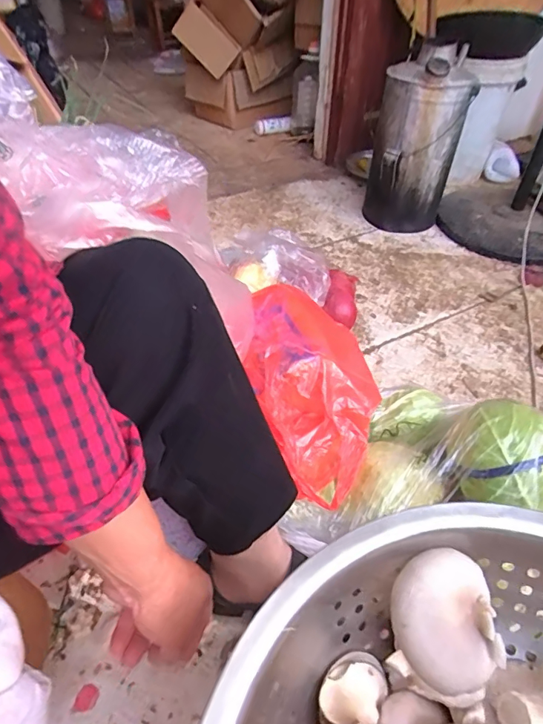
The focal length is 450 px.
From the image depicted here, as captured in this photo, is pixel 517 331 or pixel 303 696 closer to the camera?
pixel 303 696

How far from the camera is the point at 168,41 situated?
88.21 inches

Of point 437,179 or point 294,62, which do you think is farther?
point 294,62

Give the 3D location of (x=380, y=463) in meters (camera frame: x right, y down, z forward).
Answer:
(0.145, 0.134, 0.591)

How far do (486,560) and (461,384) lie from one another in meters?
0.58

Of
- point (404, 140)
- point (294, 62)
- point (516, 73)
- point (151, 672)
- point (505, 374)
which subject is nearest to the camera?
point (151, 672)

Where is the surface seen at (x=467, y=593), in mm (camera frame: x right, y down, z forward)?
(135, 159, 306)

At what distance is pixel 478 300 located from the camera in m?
1.03

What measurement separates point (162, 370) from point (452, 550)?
0.849 feet

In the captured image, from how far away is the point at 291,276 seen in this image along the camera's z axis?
788mm

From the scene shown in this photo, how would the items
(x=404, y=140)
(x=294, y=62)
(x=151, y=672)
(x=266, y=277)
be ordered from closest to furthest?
(x=151, y=672), (x=266, y=277), (x=404, y=140), (x=294, y=62)

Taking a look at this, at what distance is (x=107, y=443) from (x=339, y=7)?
1.25m

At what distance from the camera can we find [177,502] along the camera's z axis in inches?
17.52

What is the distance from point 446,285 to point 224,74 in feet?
3.67

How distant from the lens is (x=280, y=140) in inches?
65.94

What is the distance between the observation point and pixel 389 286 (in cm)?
107.4

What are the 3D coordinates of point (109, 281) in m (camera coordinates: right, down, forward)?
(-0.135, -0.067, 0.372)

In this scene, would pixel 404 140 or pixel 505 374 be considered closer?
pixel 505 374

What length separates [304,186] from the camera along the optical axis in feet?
4.67

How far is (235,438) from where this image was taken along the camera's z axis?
419 mm

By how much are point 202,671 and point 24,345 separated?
483 millimetres

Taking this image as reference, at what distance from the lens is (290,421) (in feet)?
1.91

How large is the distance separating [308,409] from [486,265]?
0.78m
